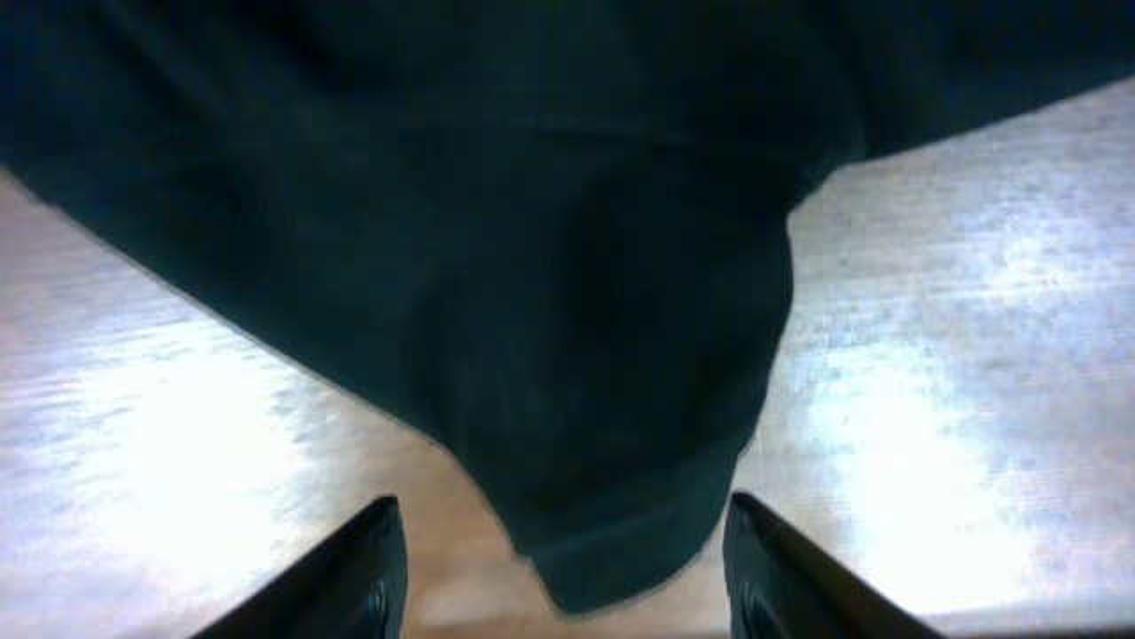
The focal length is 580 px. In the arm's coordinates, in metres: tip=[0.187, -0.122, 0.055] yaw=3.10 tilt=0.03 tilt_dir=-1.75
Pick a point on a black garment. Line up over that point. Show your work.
Black garment: pixel (467, 192)
Going straight down, the gripper lands at: (564, 356)
Offset right in the image ≈ -0.024 m
Offset up in the image ≈ 0.040 m
Image right, in the arm's axes = (cos(yaw), sin(yaw)) = (cos(3.10), sin(3.10)) = (-0.999, 0.042)
Image up, in the arm's axes = (-sin(yaw), cos(yaw)) = (-0.042, -0.999)
Move = offset right × image right + offset up × image up = -0.024 × (-0.999, 0.042) + 0.040 × (-0.042, -0.999) = (0.022, -0.041) m
New position = tip + move = (0.187, -0.122) + (0.022, -0.041) = (0.209, -0.163) m
Length of the move = √(0.022² + (-0.041)²) = 0.047 m
Lined up already (within 0.02 m)? 0.047 ≥ 0.02, so no
